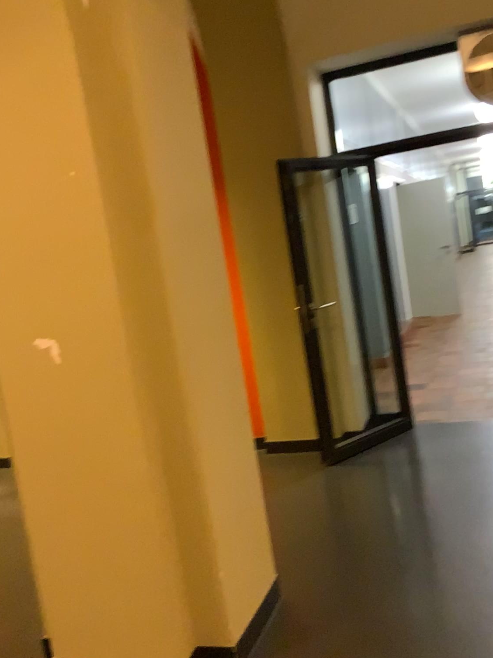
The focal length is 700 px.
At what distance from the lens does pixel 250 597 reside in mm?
2760

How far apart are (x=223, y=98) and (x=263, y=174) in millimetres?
580

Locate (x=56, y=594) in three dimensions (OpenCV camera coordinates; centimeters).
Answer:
(-70, 98, 264)

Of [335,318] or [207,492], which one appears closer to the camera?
[207,492]

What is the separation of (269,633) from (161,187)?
1734 millimetres

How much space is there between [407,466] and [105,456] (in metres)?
2.44

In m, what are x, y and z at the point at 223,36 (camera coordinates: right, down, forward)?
(-0.15, -1.98, 4.67)

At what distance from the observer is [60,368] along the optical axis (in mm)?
2456

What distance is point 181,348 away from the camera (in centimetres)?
246

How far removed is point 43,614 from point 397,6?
399 cm

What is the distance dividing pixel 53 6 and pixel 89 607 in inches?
81.6

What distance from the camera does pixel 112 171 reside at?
2.35 m

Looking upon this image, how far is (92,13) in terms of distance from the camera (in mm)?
2301

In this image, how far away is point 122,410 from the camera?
2.39 metres

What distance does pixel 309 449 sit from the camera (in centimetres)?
494

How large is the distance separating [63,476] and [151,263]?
32.8 inches

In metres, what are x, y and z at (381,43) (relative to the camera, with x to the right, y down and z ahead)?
(0.88, -1.87, 4.50)

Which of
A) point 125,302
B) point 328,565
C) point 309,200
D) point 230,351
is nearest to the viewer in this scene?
point 125,302

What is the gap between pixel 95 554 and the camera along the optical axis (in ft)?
8.32

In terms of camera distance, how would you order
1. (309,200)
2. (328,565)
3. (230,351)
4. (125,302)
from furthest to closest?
(309,200) → (328,565) → (230,351) → (125,302)

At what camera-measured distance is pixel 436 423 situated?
4981 mm

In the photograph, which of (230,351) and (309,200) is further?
(309,200)

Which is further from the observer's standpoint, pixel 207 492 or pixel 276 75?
pixel 276 75
